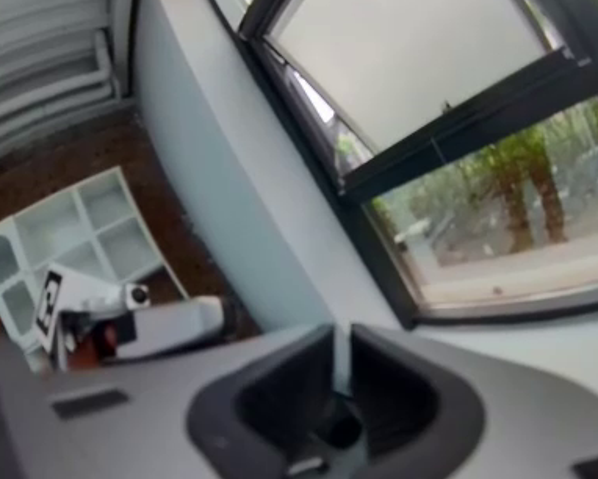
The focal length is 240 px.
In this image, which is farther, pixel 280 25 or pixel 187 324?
pixel 280 25

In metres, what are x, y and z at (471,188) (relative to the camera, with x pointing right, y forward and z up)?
(0.596, 0.670, 0.167)

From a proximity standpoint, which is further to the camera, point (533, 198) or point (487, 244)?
point (487, 244)

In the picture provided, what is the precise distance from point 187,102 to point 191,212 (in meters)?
0.898

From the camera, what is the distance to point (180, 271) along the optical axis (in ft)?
5.362

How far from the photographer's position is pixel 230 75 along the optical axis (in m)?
0.793

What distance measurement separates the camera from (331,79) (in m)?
0.856

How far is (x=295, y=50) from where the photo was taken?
2.735 feet

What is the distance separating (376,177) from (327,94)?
1.617 ft

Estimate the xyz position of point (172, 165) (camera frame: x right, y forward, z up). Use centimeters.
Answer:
(-84.3, 144.7, 46.7)

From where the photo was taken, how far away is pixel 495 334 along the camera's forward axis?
2.035ft

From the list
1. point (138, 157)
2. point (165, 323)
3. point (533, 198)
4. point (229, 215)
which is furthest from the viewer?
point (138, 157)

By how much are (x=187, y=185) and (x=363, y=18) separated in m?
1.290

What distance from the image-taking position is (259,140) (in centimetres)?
80.3

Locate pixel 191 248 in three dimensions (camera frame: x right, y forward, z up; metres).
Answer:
(-0.791, 1.711, -0.073)

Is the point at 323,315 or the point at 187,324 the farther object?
the point at 323,315

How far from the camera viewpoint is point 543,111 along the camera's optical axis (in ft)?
0.981

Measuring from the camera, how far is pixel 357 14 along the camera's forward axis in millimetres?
602

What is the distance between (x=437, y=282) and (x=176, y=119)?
1507 millimetres

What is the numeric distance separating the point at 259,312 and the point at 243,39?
5.023ft

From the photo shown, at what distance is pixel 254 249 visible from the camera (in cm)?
102.3

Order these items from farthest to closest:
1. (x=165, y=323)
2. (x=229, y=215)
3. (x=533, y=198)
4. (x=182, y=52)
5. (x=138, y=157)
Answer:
(x=138, y=157), (x=229, y=215), (x=182, y=52), (x=533, y=198), (x=165, y=323)

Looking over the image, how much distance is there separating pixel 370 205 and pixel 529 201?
617mm
